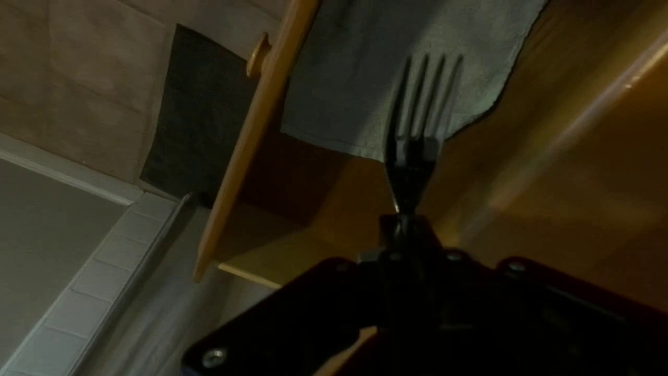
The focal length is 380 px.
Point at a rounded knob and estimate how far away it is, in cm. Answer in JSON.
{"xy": [258, 55], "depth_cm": 35.5}
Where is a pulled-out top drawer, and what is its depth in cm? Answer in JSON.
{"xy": [237, 156], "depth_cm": 35.8}
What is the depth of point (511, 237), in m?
0.235
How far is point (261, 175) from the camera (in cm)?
53.9
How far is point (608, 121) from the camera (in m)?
0.185
